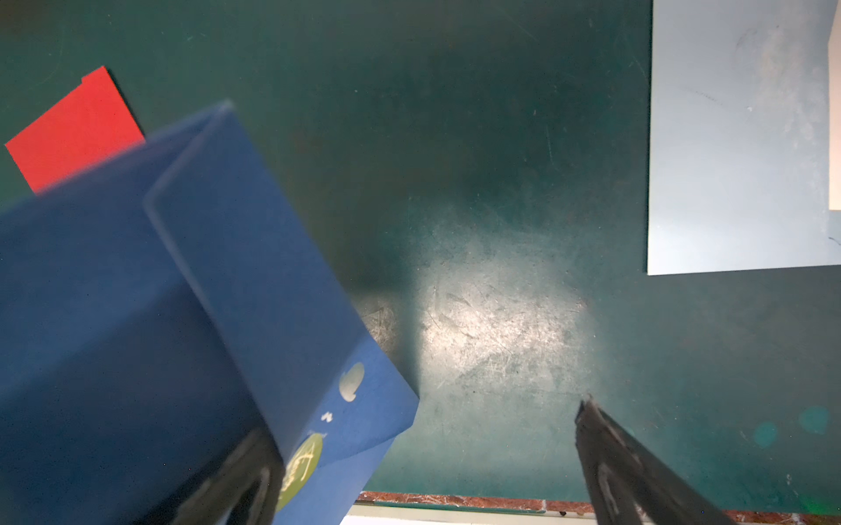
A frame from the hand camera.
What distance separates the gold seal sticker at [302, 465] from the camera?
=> 11.4 centimetres
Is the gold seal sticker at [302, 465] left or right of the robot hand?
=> Left
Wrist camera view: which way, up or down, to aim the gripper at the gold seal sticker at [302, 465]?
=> Down
